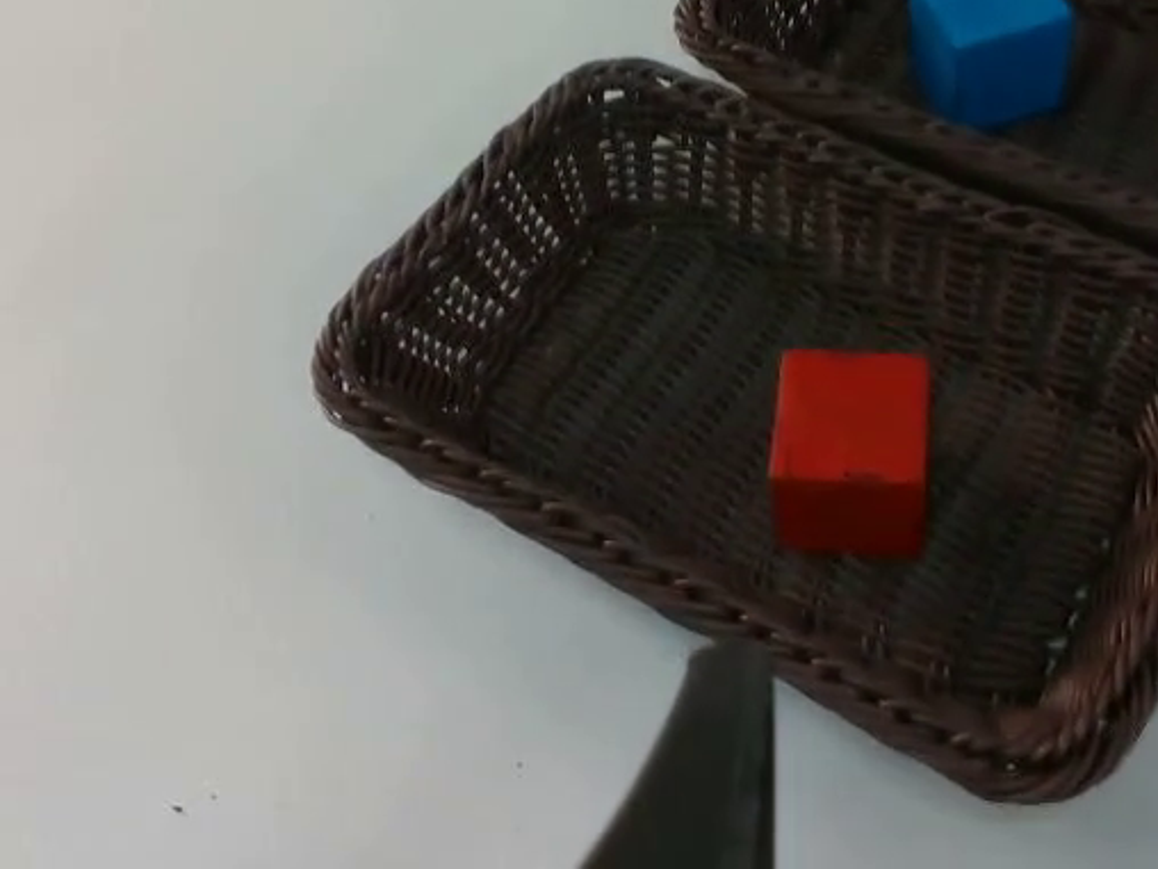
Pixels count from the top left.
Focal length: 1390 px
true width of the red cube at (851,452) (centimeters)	4.9
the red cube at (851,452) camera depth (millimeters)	434
